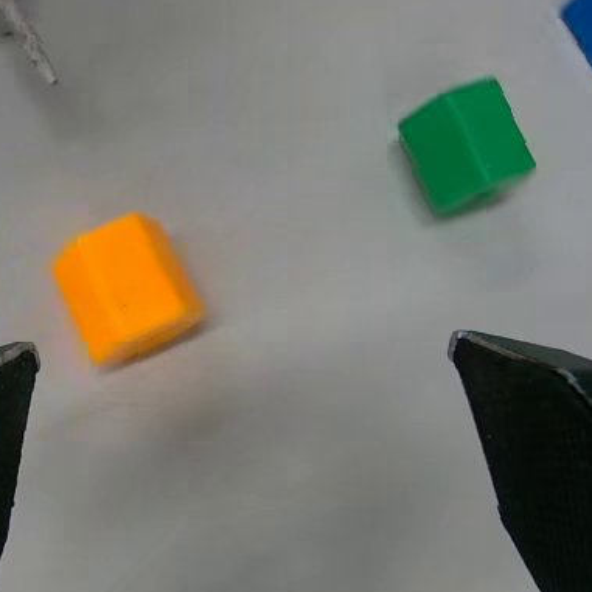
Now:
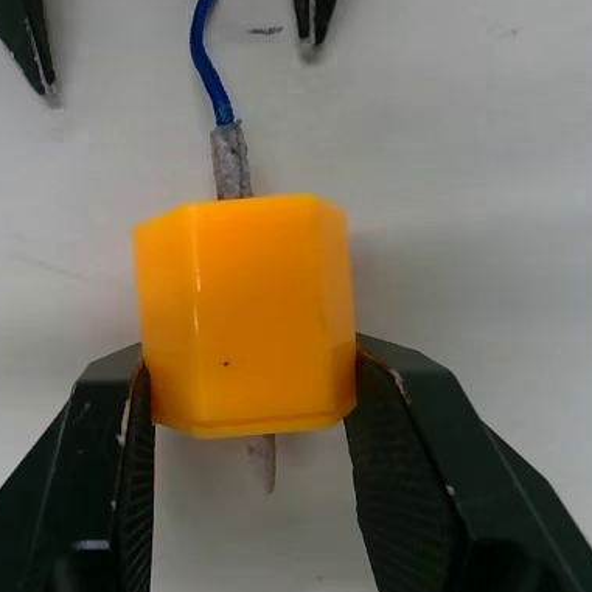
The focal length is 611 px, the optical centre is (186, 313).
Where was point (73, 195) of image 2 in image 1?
out of view
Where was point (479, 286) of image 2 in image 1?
[191, 161]
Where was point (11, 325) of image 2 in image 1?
out of view
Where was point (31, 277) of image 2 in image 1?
out of view
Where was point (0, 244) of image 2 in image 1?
out of view
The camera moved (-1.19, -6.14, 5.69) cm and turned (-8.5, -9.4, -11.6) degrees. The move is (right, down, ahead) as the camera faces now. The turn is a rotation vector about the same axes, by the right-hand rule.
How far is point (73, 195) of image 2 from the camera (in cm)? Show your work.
Match in image 1: out of view, so can't triangulate
Depth by eye ≈ 11.3 cm
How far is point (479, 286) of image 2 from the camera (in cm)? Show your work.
Match in image 1: (191, 161)
Lens distortion: small
With the camera's turn undone = (191, 161) rotated by (8.5, 9.4, 11.6) degrees = (337, 72)
Parallax in y = 72 - 286 = -214 px
Pixels from centre = 72 - 313 = -241 px
Depth = (focal length * move down - pixels from centre * move ahead) / parallax = (611 * (-6.14) - (-241) * 5.69) / (-214) = (-3751.54 - (-1371.29)) / (-214) = -2380.25 / (-214) = 11.1 cm
